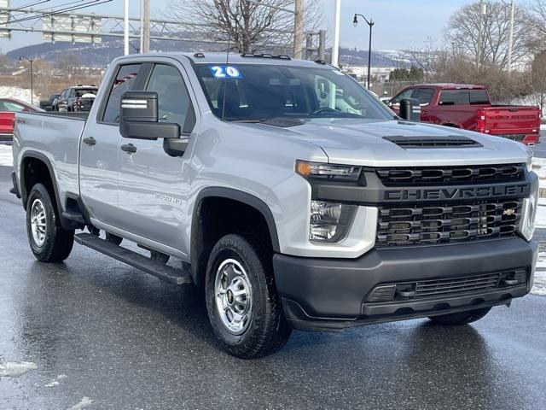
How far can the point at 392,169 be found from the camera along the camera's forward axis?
4441 millimetres

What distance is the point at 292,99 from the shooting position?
5.98 meters

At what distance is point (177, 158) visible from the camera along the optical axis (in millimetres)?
5566

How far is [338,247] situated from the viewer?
4410 millimetres

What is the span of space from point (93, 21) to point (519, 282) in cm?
5284

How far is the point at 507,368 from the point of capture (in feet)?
16.8

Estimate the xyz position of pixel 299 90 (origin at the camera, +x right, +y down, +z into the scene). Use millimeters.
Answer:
(207, -879, 6117)

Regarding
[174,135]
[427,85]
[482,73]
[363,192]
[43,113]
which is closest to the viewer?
[363,192]

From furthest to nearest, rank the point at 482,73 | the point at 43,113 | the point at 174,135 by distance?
the point at 482,73 → the point at 43,113 → the point at 174,135

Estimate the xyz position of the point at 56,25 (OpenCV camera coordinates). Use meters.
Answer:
(-14.49, -12.04, 53.12)

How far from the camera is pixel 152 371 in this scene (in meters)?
4.94

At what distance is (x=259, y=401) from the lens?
4.48 m

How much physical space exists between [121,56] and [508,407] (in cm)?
443

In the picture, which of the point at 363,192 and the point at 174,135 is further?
the point at 174,135

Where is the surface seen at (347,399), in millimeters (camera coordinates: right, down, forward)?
(427, 1110, 4535)

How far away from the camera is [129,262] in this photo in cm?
616

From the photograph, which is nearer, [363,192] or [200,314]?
[363,192]

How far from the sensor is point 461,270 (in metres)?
4.59

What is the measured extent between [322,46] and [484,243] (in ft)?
54.0

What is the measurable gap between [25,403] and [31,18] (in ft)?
164

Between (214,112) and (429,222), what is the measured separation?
1.77 meters

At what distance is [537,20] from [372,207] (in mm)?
68901

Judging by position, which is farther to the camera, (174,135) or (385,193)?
(174,135)
